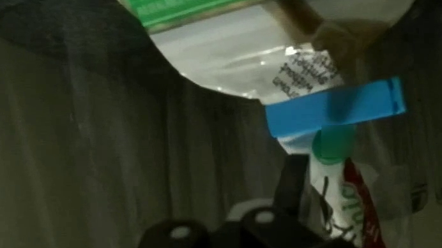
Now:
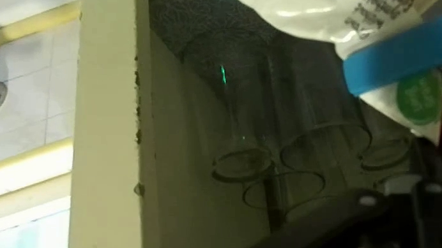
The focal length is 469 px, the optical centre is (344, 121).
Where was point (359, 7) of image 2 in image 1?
moved
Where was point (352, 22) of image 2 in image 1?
moved
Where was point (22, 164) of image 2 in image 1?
out of view
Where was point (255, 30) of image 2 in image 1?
out of view
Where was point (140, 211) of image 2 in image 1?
out of view
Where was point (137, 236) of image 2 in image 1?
out of view
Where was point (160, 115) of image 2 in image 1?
out of view
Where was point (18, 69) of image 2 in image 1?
out of view
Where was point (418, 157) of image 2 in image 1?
on the gripper
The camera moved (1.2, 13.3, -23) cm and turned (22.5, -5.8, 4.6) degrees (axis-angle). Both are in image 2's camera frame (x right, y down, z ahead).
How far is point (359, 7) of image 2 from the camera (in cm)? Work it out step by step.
In image 1: it moved, so can't triangulate
Depth ≈ 14.0 cm
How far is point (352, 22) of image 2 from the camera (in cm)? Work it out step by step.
In image 1: it moved, so can't triangulate
Depth ≈ 14.3 cm
